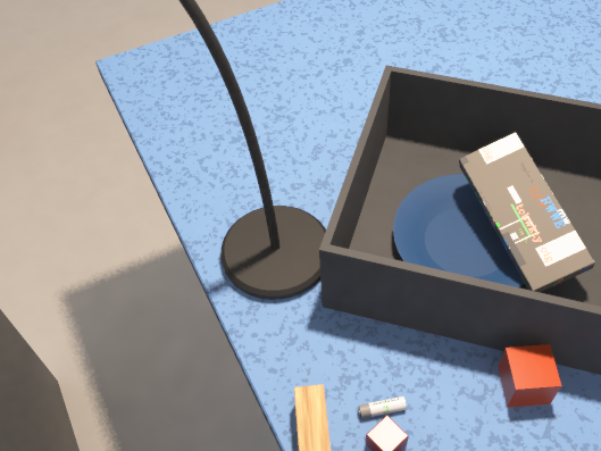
range the block located at (386, 440) to the surface at (451, 148): 17 inches
the surface at (451, 148) distance to camera: 38 inches
the battery located at (382, 407) to the box located at (525, 214) dist: 11 inches
foreground pick, the box located at (525, 214) vs the block located at (386, 440): the block
closer one (the surface at (385, 128), the surface at (327, 266)): the surface at (327, 266)
closer to viewer the surface at (443, 18) vs the battery located at (382, 407): the battery located at (382, 407)
